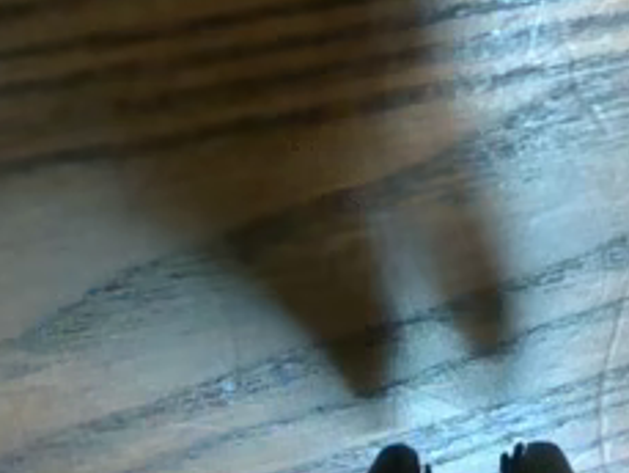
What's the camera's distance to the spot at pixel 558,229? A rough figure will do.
The estimated depth of the spot at pixel 558,229 from the camera is 3 in.

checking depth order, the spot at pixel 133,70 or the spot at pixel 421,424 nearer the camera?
Of the spot at pixel 133,70 and the spot at pixel 421,424, the one in front from the camera's view is the spot at pixel 133,70.

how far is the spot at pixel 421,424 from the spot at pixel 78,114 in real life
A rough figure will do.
The segment joining the spot at pixel 78,114 and the spot at pixel 421,424 has a length of 2 in.

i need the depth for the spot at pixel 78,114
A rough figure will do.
In camera coordinates, the spot at pixel 78,114 has a depth of 3 in.

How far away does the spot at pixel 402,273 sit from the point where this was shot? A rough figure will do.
The depth of the spot at pixel 402,273 is 3 in.

